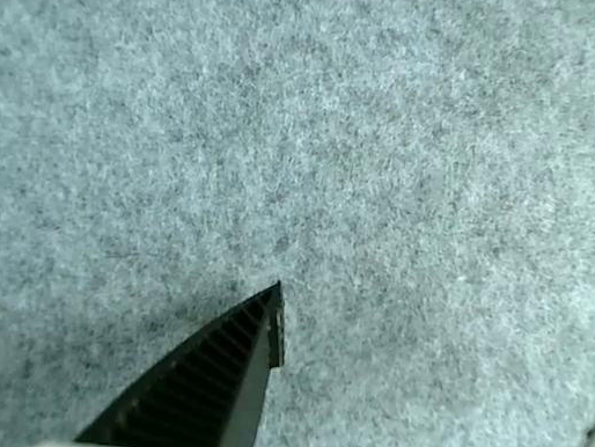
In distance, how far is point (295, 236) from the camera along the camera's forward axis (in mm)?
136

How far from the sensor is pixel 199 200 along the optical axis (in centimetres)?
13.4

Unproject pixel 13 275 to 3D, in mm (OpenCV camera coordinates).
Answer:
(-69, 13, 130)

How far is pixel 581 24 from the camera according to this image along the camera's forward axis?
142mm

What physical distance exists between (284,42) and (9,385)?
109 millimetres

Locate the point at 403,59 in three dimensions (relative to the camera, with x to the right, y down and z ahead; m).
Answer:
(0.028, -0.043, 0.137)

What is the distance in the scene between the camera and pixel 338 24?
136mm

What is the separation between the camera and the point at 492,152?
0.140 metres

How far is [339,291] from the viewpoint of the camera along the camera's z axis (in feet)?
0.448

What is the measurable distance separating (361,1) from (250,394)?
0.100m

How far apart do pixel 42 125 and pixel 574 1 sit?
14.3 cm

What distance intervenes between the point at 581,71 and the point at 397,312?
8.3 cm

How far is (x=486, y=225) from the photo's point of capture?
14.0 centimetres

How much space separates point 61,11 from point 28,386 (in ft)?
0.301

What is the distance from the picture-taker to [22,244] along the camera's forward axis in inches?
5.11

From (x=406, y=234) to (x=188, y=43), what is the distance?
0.244 ft

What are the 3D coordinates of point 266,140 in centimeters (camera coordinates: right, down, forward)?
(-0.8, -2.1, 13.5)

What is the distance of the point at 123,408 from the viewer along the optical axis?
0.287ft
